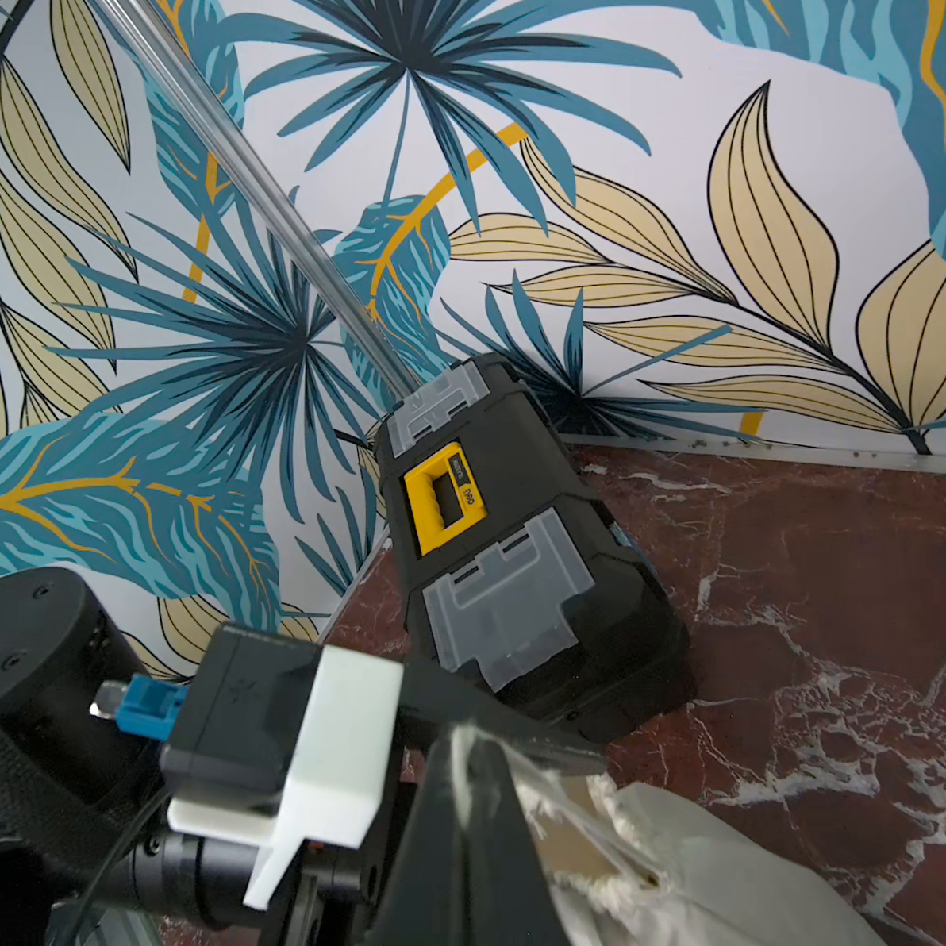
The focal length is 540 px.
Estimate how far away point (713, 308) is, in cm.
52.2
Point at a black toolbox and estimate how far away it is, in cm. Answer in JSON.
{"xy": [536, 597], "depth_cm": 39.7}
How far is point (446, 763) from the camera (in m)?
0.085
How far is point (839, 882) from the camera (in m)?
0.360
